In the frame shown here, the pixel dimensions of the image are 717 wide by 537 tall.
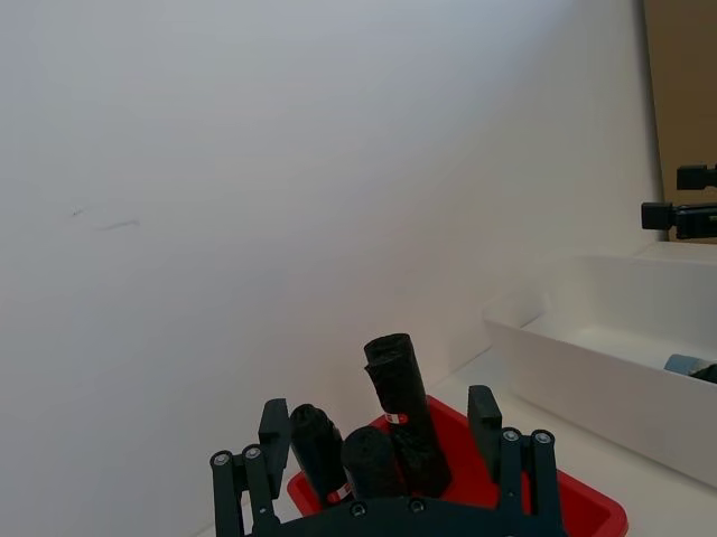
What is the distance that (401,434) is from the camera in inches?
16.90

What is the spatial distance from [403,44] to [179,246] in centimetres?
36.6

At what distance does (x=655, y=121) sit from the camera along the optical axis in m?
0.793

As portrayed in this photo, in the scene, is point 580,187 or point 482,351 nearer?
point 482,351

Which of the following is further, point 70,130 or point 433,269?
point 433,269

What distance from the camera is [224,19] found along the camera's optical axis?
451 mm

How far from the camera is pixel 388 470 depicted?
286 mm

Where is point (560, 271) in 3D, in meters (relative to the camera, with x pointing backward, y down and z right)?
(-0.603, 0.013, 0.274)

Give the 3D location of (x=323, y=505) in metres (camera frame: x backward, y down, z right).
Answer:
(-0.370, 0.205, -0.032)

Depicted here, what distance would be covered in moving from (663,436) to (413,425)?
21.4 cm

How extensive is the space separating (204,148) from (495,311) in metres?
0.390

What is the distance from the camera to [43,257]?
39.8 centimetres

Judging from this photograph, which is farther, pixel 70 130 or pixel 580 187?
pixel 580 187

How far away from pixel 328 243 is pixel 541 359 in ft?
0.883

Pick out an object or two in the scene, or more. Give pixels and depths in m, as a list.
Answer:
- pale wall (281, 168): 0.495 m

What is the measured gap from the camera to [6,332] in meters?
0.391

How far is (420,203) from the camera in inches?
23.08

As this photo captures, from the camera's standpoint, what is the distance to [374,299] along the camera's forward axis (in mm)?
567
